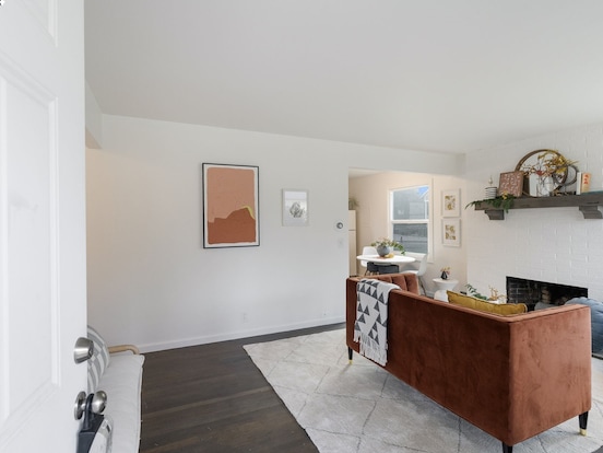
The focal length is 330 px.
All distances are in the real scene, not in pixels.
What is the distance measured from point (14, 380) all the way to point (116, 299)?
3206 millimetres

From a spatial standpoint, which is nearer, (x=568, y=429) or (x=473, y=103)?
(x=568, y=429)

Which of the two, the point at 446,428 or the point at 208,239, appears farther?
the point at 208,239

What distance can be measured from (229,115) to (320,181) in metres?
1.49

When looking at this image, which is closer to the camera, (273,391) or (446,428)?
(446,428)

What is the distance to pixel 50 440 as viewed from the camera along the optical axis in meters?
0.60

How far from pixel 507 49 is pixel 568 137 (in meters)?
2.71

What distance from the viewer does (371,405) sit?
2428mm

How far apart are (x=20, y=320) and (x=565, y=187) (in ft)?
16.9

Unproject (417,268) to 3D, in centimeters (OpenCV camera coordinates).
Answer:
(216, 78, 603)

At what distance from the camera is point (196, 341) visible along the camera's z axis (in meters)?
3.64

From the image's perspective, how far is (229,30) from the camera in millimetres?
1888

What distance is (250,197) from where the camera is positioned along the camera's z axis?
3.87 metres

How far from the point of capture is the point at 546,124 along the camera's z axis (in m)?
3.75

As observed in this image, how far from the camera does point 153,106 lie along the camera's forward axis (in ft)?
10.1

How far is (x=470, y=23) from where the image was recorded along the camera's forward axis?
182 cm

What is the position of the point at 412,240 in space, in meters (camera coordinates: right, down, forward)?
(2.22, 0.27, 6.49)

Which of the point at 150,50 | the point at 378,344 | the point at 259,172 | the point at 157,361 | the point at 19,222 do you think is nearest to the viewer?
the point at 19,222

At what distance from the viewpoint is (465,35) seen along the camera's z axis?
194cm

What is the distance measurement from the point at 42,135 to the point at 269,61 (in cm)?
192

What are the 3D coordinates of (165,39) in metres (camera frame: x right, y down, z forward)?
(-0.83, -1.13, 1.98)

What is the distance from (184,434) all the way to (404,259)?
4.08m

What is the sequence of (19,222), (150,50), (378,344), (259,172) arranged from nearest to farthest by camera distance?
(19,222) < (150,50) < (378,344) < (259,172)
